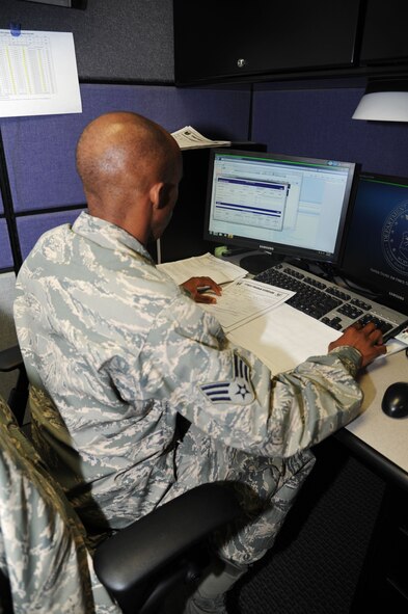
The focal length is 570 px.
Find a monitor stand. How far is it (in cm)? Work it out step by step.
Location: (260, 262)
Edges: (240, 265), (283, 258)
Span in the image = sqrt((283 - 240)^2 + (265 - 258)^2) = 44 px
Actual span ≈ 13.4 cm
Depth = focal length * actual span / span in the image = 570 * 13.4 / 44 = 173.6 cm
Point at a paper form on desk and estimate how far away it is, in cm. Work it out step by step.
Location: (283, 338)
Edges: (228, 338), (340, 335)
Span in the image = sqrt((340 - 228)^2 + (338 - 335)^2) = 112 px
Actual span ≈ 25.3 cm
Depth = focal length * actual span / span in the image = 570 * 25.3 / 112 = 128.8 cm
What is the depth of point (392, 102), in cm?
126.6
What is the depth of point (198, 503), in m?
0.946
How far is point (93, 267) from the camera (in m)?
0.984
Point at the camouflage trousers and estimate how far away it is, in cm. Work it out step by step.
Location: (250, 487)
Edges: (184, 436), (281, 525)
Span in the image = sqrt((281 - 184)^2 + (525 - 436)^2) = 132 px
Actual span ≈ 27.5 cm
Depth = focal length * actual span / span in the image = 570 * 27.5 / 132 = 118.8 cm
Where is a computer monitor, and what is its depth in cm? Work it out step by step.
Location: (277, 205)
Edges: (207, 197), (346, 212)
Span in the image = sqrt((346 - 207)^2 + (212 - 197)^2) = 140 px
Actual span ≈ 38.6 cm
Depth = focal length * actual span / span in the image = 570 * 38.6 / 140 = 157.2 cm
